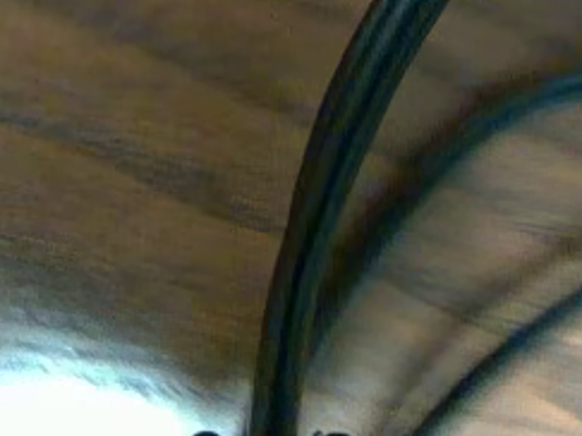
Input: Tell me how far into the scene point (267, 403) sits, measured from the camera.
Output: About 10.4 cm
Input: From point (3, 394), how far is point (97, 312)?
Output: About 1.6 cm
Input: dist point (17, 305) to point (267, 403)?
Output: About 3.5 cm
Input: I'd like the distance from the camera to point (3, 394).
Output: About 10.0 cm
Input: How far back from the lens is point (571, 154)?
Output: About 10.7 cm
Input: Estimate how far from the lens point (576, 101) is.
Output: About 10.4 cm
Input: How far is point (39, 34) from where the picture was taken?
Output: About 8.8 cm
